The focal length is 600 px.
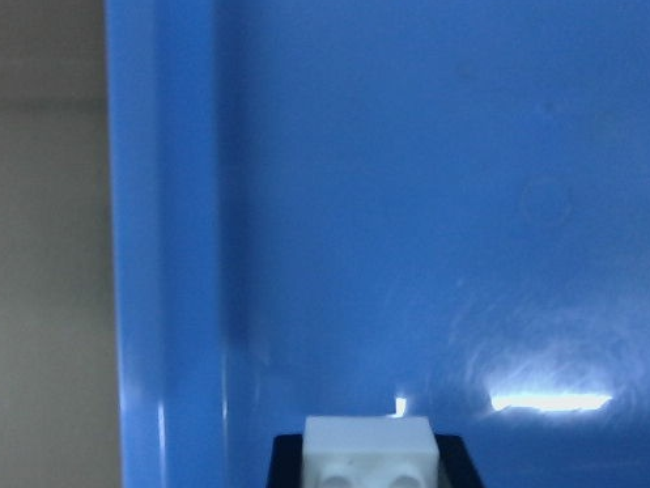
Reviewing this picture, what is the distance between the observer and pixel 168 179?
0.186 m

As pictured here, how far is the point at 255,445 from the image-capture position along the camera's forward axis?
0.203m

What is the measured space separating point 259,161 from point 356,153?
0.031 metres

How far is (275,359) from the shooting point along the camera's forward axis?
0.201 metres

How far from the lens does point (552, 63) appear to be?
0.627ft

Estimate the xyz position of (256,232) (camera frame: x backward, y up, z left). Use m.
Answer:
(-0.198, 0.004, 0.022)

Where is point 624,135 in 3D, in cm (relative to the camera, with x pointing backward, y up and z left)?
(-19.2, 3.5, -9.6)

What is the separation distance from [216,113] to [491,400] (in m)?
0.131

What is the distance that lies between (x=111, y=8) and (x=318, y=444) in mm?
126

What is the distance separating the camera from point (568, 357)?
0.651 feet

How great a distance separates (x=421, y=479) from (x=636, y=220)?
11.4cm

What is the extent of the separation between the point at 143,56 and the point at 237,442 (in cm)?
12.6

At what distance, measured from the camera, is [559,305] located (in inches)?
7.76

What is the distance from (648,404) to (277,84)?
0.161 metres

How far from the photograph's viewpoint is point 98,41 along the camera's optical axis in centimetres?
19.8

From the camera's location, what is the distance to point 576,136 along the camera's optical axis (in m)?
0.193

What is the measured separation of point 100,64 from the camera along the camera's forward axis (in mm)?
199

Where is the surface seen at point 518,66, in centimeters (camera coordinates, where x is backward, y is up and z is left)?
(-19.1, 5.6, -6.1)
